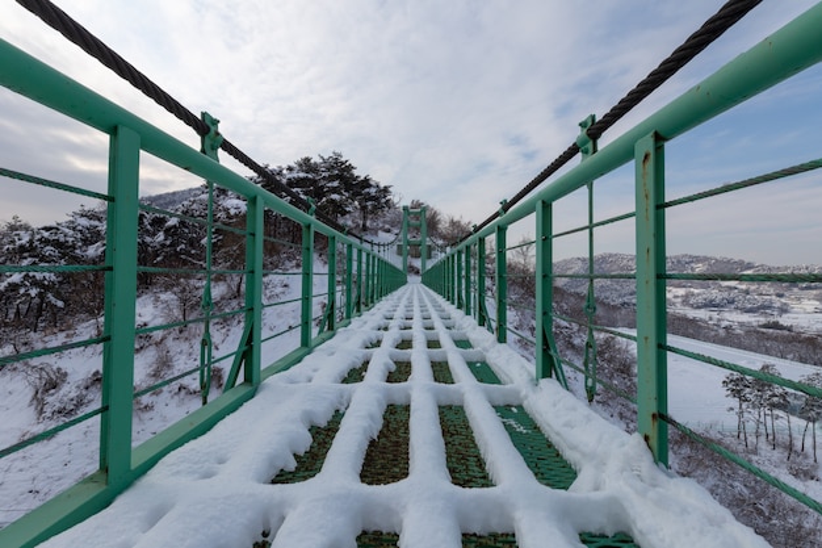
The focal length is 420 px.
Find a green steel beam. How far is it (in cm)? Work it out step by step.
Pixel: (118, 308)
Edge pixels: (116, 489), (124, 129)
Size in the image = √((124 − 116)² + (489 − 129)²) = 360 px
Physical size ≈ 109.0 cm
Depth = focal length × physical size / size in the image = 420 × 109.0 / 360 = 127.2 cm
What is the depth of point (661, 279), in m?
1.35
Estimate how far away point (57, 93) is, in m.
1.12
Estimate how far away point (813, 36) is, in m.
0.90
